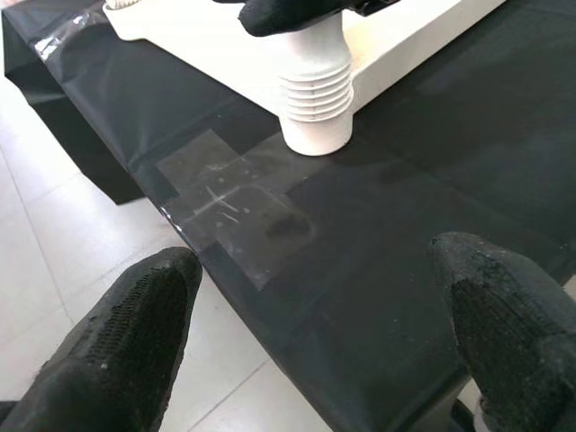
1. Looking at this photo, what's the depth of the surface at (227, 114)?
The camera is separated from the surface at (227, 114) by 0.355 m.
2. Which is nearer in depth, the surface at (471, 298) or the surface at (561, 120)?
Of the surface at (471, 298) and the surface at (561, 120), the shallower in depth is the surface at (471, 298).
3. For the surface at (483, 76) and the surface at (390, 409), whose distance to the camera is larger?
When the surface at (483, 76) and the surface at (390, 409) are compared by camera distance, the farther is the surface at (483, 76).
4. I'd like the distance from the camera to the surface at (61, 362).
From where the picture was taken, the surface at (61, 362) is about 0.060 m away.
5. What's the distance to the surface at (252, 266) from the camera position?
The image puts the surface at (252, 266) at a depth of 0.251 m.
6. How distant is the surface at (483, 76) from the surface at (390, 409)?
Between the surface at (390, 409) and the surface at (483, 76), the distance is 0.282 m.
